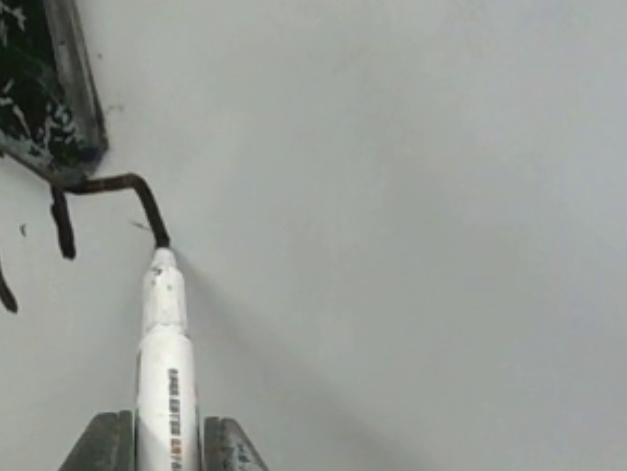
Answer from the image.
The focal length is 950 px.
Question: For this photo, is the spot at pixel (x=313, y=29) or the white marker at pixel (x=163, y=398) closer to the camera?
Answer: the white marker at pixel (x=163, y=398)

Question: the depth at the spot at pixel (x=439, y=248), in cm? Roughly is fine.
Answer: 18 cm

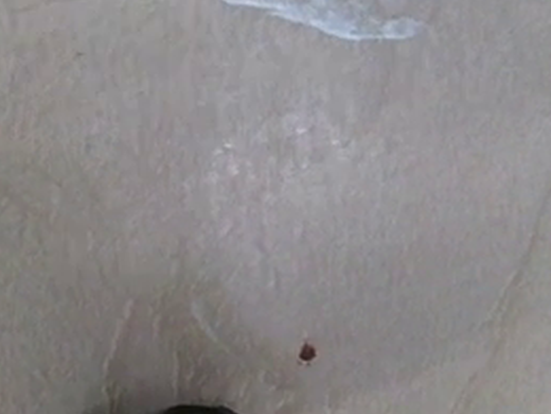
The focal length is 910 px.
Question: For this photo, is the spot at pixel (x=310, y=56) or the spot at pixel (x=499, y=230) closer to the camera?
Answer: the spot at pixel (x=310, y=56)

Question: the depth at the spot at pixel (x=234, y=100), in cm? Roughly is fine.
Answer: 14 cm

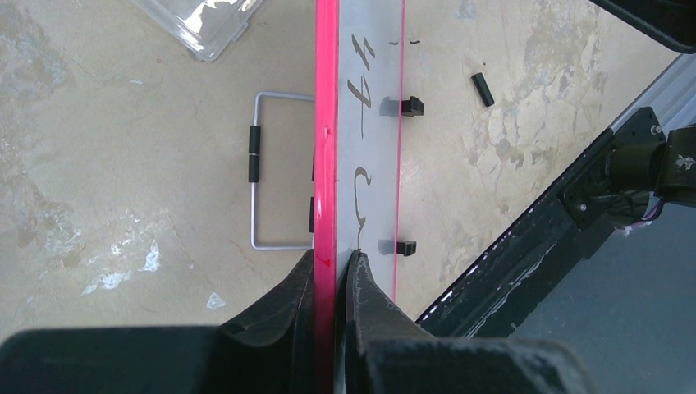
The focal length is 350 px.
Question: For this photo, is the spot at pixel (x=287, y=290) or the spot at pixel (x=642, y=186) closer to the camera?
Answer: the spot at pixel (x=287, y=290)

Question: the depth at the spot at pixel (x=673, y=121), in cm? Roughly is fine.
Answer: 53 cm

